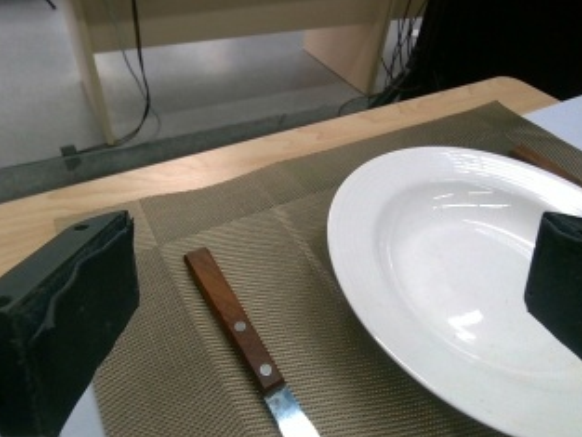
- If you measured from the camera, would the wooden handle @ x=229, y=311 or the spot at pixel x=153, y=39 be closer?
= wooden handle @ x=229, y=311
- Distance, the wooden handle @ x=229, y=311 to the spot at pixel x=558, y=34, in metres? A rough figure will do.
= 1.22
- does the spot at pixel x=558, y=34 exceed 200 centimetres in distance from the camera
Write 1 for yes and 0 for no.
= 0
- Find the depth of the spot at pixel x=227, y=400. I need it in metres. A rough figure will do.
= 0.20
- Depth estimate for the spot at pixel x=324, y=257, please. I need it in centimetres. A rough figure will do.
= 27
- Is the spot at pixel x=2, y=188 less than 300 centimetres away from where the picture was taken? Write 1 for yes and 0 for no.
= 1
